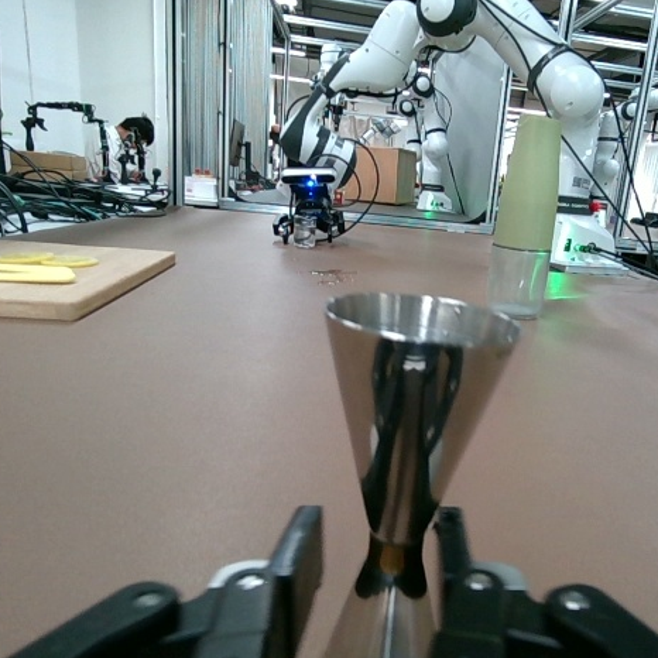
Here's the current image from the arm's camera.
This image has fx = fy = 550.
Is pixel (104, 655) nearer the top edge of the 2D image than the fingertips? no
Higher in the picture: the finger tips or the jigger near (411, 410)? the jigger near (411, 410)
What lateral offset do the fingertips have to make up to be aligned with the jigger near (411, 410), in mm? right by 10
